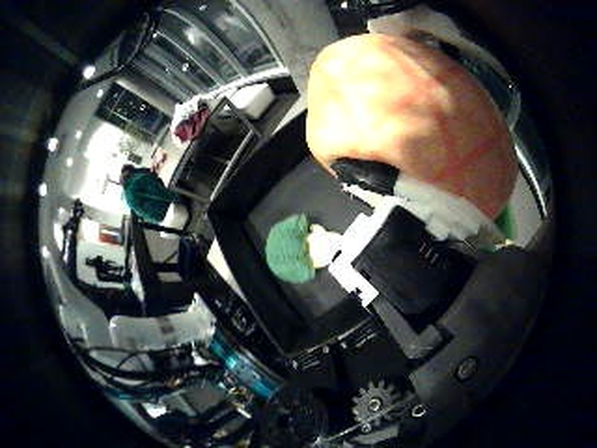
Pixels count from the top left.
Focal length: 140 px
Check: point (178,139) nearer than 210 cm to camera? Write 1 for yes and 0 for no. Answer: 1
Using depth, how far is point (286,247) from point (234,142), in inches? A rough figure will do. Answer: About 79 in apart.
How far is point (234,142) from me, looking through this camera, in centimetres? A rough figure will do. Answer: Looks like 170 cm.
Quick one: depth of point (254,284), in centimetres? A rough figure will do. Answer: The depth is 28 cm.
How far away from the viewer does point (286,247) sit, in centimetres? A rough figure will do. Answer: It's 26 cm away.
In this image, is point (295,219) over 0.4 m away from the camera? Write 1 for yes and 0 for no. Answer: 0
